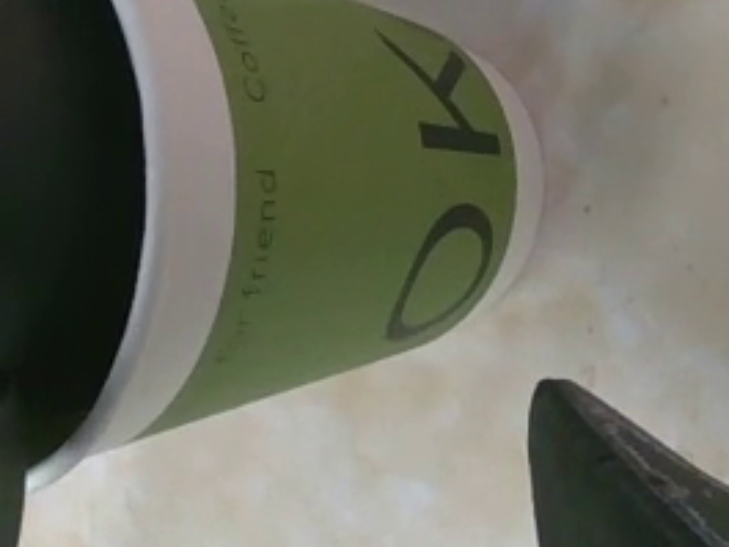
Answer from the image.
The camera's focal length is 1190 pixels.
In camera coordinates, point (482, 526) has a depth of 244 millimetres.
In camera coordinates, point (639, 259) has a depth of 219 millimetres.
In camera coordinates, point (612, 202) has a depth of 222 millimetres.
